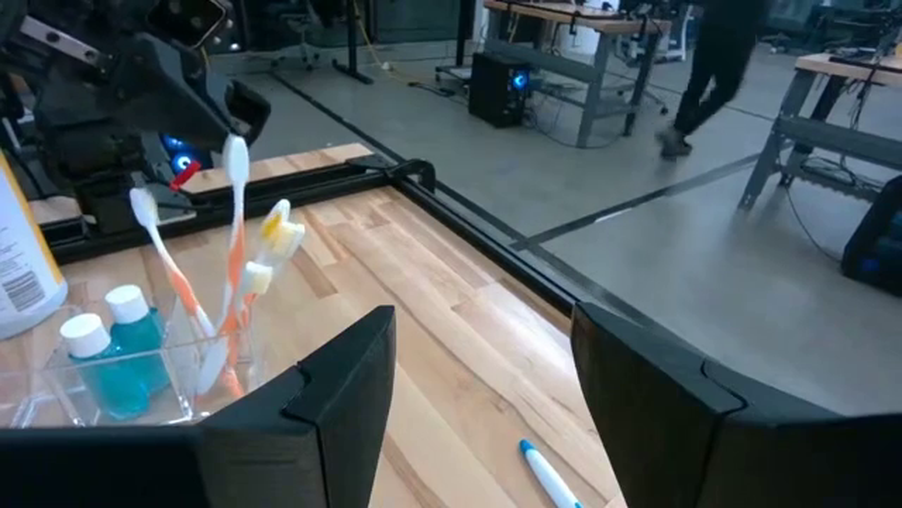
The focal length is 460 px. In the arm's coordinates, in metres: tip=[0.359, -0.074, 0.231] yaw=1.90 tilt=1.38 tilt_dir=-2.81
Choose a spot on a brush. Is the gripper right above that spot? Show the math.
Brush: pixel (143, 199)
Going straight down, the gripper lands: below the picture
Gap right in the picture ≈ -0.249 m
Gap up in the picture ≈ 0.236 m
Picture right, in the arm's axes = (cos(yaw), sin(yaw)) = (cos(1.90), sin(1.90)) = (-0.323, 0.946)
Picture up, in the arm's axes = (-sin(yaw), cos(yaw)) = (-0.946, -0.323)
Move = gap right × picture right + gap up × picture up = -0.249 × (-0.323, 0.946) + 0.236 × (-0.946, -0.323) = (-0.143, -0.312) m
Target = tip + move = (0.359, -0.074) + (-0.143, -0.312) = (0.216, -0.386) m
Distance to move = √((-0.143)² + (-0.312)²) = 0.343 m
Lined up (within 0.02 m)? 0.343 ≥ 0.02, so no
